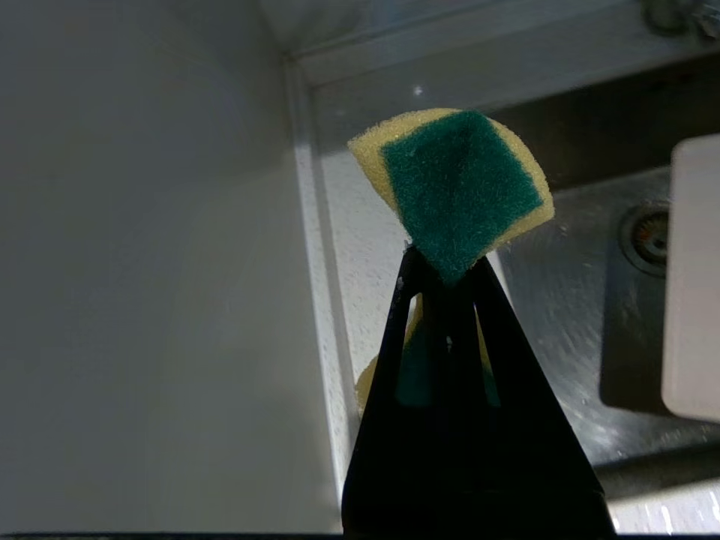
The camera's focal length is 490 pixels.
Measure how far the drain at <644, 239> and the point at <538, 61> are from each other.
Options: 57.7 centimeters | 28.9 centimeters
Answer: 28.9 centimeters
What depth would a depth sensor at the camera report for the drain at <644, 239>?
Options: 109.0 centimeters | 22.4 centimeters | 38.0 centimeters | 64.4 centimeters
Answer: 64.4 centimeters
Can you tell how far the point at <653, 210> is from the camera?
Options: 65.3 centimeters | 122.9 centimeters
Answer: 65.3 centimeters
How far is the point at <634, 361> from where the picture was taken?
Options: 27.0 centimeters | 40.1 centimeters | 59.6 centimeters
Answer: 59.6 centimeters
Of the two, the point at <529, 256> and the point at <610, 379>, which one is farther back?
Options: the point at <610, 379> | the point at <529, 256>
Answer: the point at <529, 256>
Is the separation between the point at <568, 315> and the camera under 100 centimeters?
Options: No | Yes
Answer: Yes
Is the separation between the point at <538, 327> and the camera under 30 centimeters?
Options: No | Yes
Answer: No
Tell me how far it is between the point at <634, 361> and the point at <610, 379>.
Options: 8.6 centimeters | 18.3 centimeters | 1.9 centimeters | 4.1 centimeters
Answer: 4.1 centimeters
